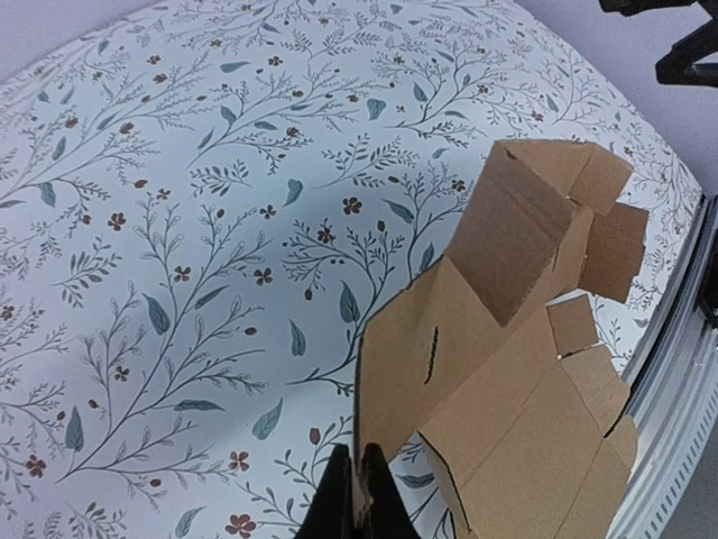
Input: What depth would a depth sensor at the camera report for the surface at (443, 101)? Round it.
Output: Around 15 inches.
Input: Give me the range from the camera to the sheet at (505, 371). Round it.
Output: That's 9 inches.
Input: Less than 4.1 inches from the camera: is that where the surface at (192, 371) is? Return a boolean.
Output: False
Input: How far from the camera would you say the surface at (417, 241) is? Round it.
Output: About 12 inches.
